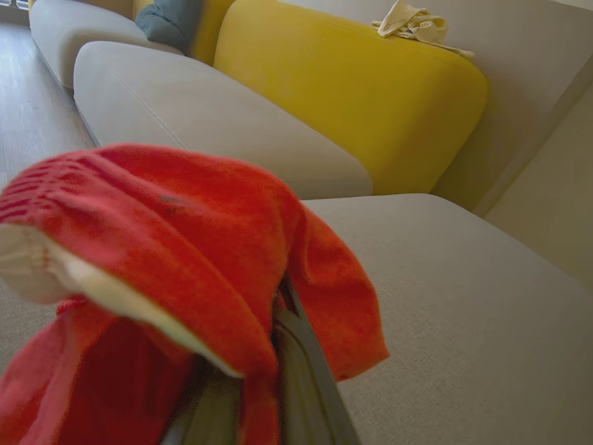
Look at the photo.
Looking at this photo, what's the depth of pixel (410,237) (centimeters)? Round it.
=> 49 centimeters from the camera.
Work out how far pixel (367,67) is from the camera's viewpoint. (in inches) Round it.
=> 34 inches.
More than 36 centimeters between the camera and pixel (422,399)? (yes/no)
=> No
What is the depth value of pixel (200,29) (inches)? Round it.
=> Close to 51 inches.
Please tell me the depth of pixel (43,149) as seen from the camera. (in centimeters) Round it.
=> Close to 94 centimeters.
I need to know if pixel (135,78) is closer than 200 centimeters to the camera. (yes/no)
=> Yes
